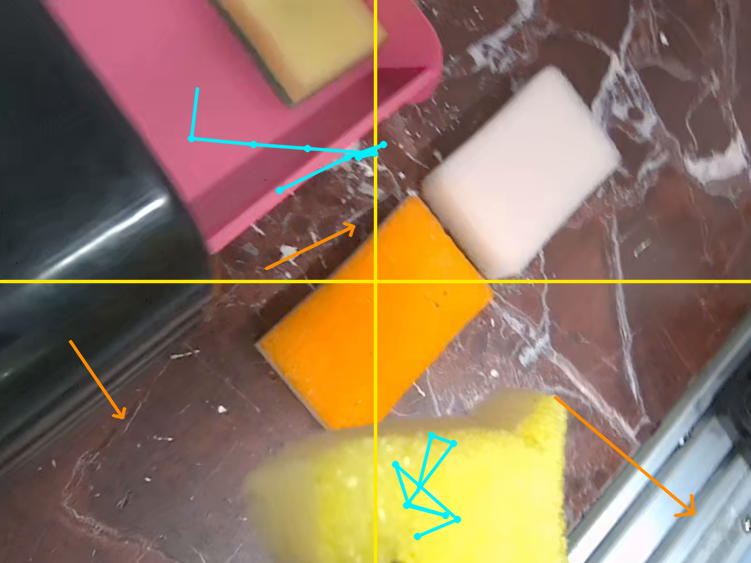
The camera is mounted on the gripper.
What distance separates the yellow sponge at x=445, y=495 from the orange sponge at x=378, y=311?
0.202 metres.
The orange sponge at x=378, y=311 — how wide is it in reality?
0.067 metres.
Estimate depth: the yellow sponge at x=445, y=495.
0.101 metres.
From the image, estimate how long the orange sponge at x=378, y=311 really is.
0.115 metres.
